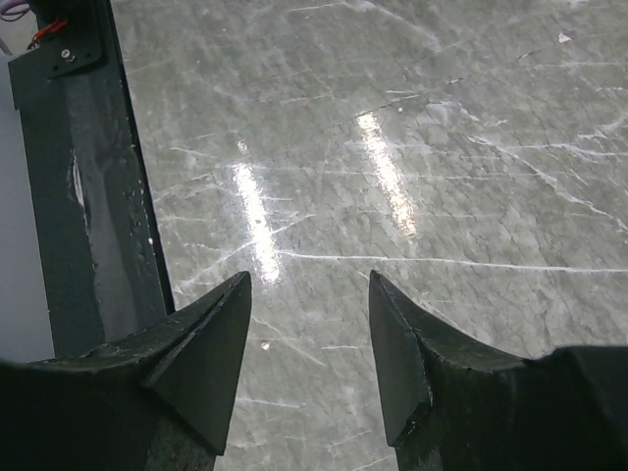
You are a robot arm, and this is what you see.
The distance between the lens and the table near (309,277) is 33.9 centimeters.
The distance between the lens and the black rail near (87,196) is 38.5 centimeters.
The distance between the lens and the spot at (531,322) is 30.4 centimeters.
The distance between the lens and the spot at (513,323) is 30.6 centimeters.
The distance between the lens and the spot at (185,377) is 8.1 centimeters.
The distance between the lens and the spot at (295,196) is 35.6 centimeters.
